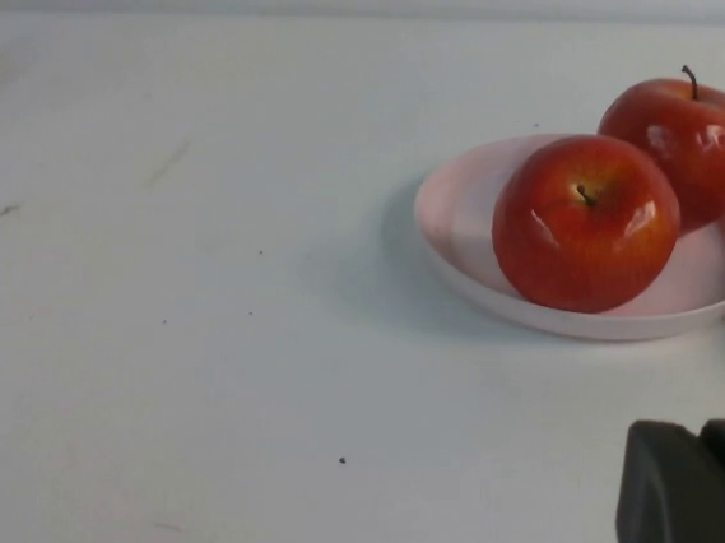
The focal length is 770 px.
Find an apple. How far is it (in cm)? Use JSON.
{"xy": [586, 213], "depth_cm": 31.5}
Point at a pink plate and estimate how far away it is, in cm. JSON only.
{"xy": [720, 261], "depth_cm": 38.2}
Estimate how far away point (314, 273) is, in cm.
39.5
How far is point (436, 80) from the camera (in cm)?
59.7
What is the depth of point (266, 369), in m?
0.34
